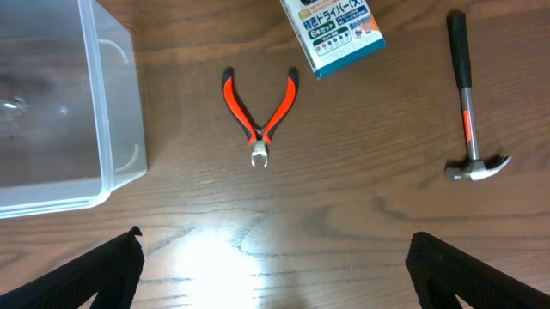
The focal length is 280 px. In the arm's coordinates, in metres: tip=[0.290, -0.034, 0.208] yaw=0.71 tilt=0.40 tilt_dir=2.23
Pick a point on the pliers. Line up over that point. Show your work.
Pliers: pixel (259, 136)
Going straight down, the gripper lands at: (269, 179)
Offset right in the image ≈ -0.011 m
Offset up in the image ≈ 0.049 m
Image right, in the arm's axes = (cos(yaw), sin(yaw)) = (cos(0.71), sin(0.71)) = (0.758, 0.652)
Image up, in the arm's axes = (-sin(yaw), cos(yaw)) = (-0.652, 0.758)
Move = offset right × image right + offset up × image up = -0.011 × (0.758, 0.652) + 0.049 × (-0.652, 0.758) = (-0.040, 0.030) m
New position = tip + move = (0.290, -0.034) + (-0.040, 0.030) = (0.250, -0.004) m
Distance to move = √((-0.040)² + 0.030²) = 0.050 m
Lined up before the move (within 0.02 m)? 0.050 ≥ 0.02, so no
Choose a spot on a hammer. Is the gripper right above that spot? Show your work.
Hammer: pixel (476, 172)
Going straight down, the gripper lands at: (269, 179)
Offset right in the image ≈ 0.225 m
Offset up in the image ≈ 0.011 m
Image right, in the arm's axes = (cos(yaw), sin(yaw)) = (cos(0.71), sin(0.71)) = (0.758, 0.652)
Image up, in the arm's axes = (-sin(yaw), cos(yaw)) = (-0.652, 0.758)
Move = offset right × image right + offset up × image up = 0.225 × (0.758, 0.652) + 0.011 × (-0.652, 0.758) = (0.163, 0.155) m
New position = tip + move = (0.290, -0.034) + (0.163, 0.155) = (0.453, 0.121) m
Distance to move = √(0.163² + 0.155²) = 0.225 m
Lined up (within 0.02 m)? 0.225 ≥ 0.02, so no
